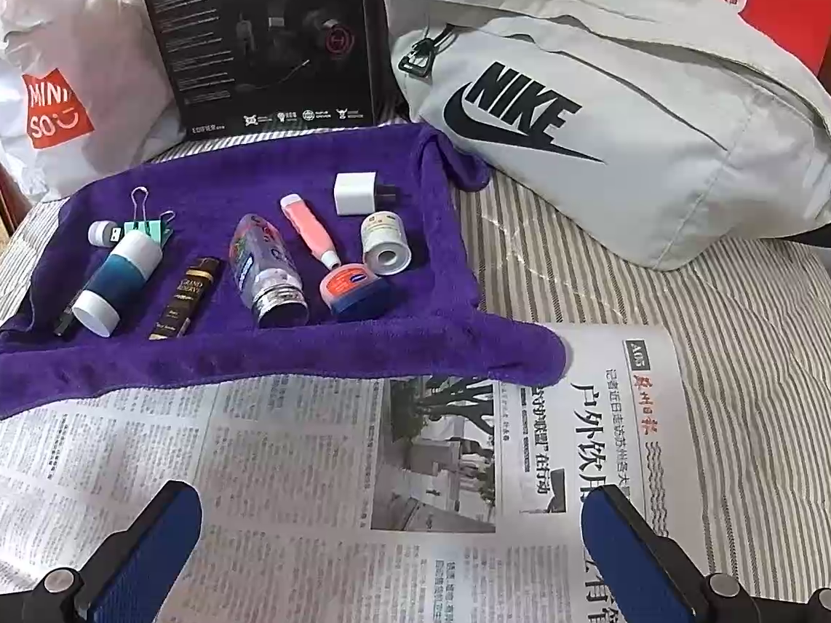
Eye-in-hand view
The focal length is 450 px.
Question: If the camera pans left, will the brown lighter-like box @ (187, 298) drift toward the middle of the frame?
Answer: yes

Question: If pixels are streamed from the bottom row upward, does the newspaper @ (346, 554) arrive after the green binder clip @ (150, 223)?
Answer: no

